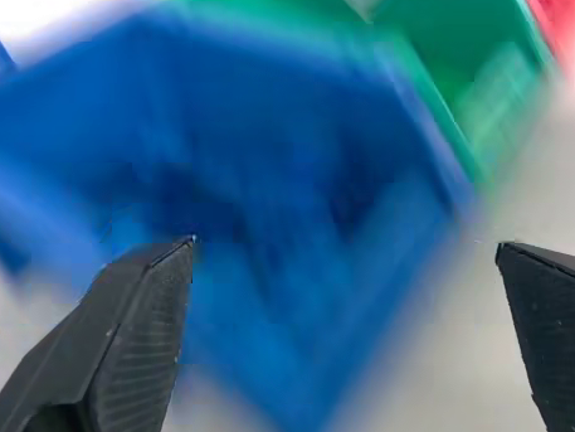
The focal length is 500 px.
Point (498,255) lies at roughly 0.099 m from the camera.
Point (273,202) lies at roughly 0.217 m from the camera.
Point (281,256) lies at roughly 0.197 m from the camera.
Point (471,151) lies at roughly 0.189 m from the camera.
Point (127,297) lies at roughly 0.070 m from the camera.
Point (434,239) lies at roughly 0.168 m from the camera.
